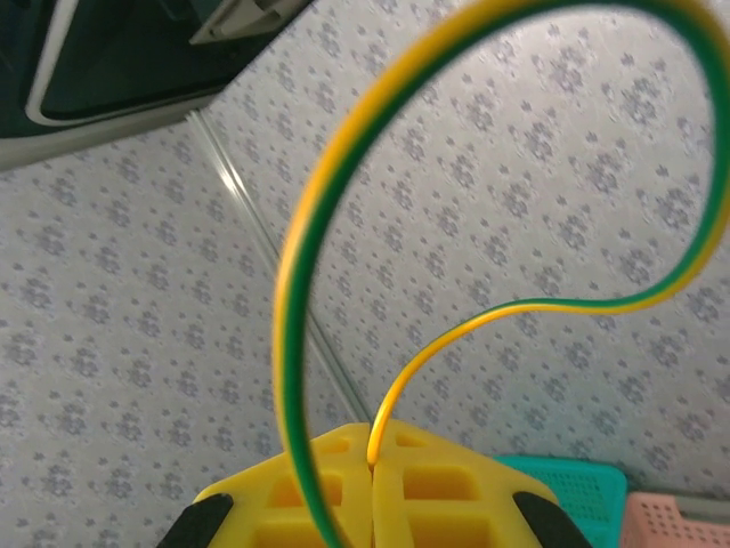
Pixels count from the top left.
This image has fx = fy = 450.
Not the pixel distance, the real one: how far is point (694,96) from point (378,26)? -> 39.6 cm.
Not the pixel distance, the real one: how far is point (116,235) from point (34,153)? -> 293.9 cm.
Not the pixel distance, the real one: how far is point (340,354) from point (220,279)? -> 32.5 cm.
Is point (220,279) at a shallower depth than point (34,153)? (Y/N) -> Y.
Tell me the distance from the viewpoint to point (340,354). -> 104.0 cm.
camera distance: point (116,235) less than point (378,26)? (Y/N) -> N.
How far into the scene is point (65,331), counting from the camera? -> 69.9 cm.
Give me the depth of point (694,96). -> 45.6 cm.
